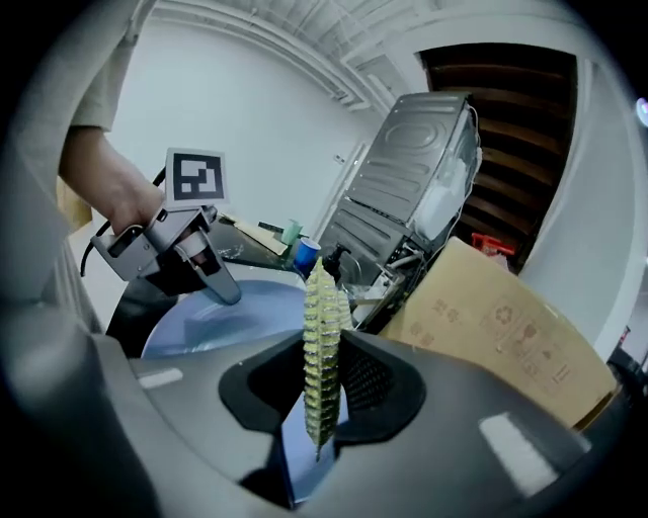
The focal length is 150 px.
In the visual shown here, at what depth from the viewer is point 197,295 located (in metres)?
0.150

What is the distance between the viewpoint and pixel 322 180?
2.328 metres

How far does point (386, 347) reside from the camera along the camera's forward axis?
69 mm

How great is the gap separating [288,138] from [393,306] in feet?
7.444

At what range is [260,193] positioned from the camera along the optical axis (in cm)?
197.7

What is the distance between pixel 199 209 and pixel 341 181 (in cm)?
264.7

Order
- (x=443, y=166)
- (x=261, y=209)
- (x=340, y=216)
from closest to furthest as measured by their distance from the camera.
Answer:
(x=443, y=166), (x=340, y=216), (x=261, y=209)

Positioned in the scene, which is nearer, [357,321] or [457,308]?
[457,308]

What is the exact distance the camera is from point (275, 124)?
5.129ft

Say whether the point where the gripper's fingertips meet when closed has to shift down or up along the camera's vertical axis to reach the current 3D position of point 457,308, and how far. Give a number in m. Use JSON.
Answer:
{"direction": "down", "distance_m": 0.054}

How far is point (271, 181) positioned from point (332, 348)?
2297mm

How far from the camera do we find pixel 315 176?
7.336ft

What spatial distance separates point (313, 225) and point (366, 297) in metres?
2.522

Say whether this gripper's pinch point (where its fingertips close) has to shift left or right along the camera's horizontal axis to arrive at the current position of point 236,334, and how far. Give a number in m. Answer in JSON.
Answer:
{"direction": "left", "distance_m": 0.116}

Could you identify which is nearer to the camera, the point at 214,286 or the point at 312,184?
the point at 214,286

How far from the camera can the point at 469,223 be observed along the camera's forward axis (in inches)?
58.55

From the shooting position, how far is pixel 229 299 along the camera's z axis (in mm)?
171

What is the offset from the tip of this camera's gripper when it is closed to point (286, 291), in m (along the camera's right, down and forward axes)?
(-0.057, 0.007, 0.119)

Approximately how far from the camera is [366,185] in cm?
81.1

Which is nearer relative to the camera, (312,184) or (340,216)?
(340,216)

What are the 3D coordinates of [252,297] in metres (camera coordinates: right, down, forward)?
(-0.109, 0.066, 0.204)

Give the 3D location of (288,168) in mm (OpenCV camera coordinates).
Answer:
(-559, -1199, 1973)

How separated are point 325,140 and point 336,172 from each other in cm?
54.9

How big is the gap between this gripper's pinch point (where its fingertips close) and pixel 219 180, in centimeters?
17.3

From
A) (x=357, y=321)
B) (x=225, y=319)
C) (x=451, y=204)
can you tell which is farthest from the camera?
(x=451, y=204)

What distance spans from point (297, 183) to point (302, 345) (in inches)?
94.12

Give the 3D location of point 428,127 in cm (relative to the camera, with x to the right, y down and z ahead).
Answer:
(50.7, -62.6, 55.2)
